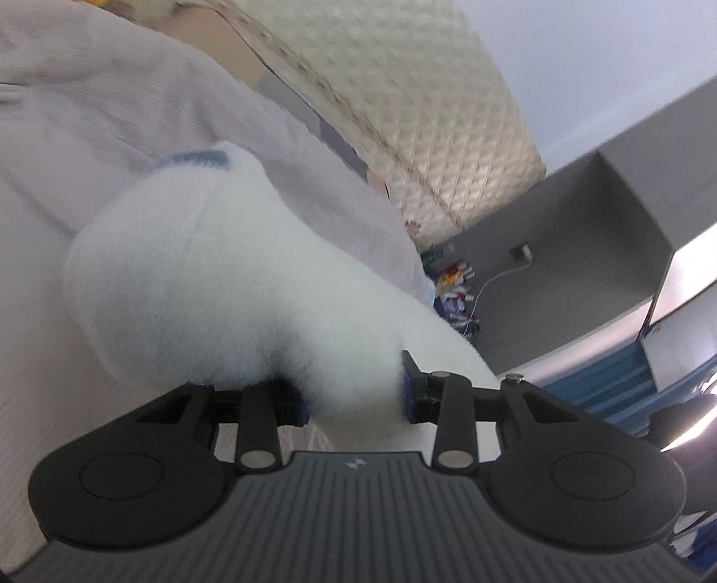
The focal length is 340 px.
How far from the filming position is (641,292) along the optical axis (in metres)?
0.990

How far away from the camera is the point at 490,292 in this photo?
142.9 centimetres

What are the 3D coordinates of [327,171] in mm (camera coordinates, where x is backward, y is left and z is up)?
(-549, 60, 193)

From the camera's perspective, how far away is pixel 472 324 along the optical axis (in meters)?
1.350

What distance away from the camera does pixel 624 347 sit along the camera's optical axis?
155.3 cm

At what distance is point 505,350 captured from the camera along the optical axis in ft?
4.319

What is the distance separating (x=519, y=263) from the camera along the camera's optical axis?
1.380 meters

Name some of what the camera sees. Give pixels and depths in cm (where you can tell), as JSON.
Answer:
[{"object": "thick white fleece garment", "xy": [215, 269]}, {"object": "pale pink bedsheet", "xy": [90, 112]}, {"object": "cream quilted headboard", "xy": [403, 112], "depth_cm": 75.9}]

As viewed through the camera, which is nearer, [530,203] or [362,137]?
[362,137]

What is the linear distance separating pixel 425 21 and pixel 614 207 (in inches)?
40.56

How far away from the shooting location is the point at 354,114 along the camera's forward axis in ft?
2.420

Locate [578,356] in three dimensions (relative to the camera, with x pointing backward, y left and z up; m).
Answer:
(-1.360, -1.017, -0.331)

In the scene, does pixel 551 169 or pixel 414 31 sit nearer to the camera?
pixel 414 31

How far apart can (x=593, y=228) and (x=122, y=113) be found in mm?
1572

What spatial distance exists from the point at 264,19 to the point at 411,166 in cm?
55.3

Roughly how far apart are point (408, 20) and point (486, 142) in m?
0.435

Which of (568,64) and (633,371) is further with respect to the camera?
(633,371)

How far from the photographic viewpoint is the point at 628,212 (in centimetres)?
95.1
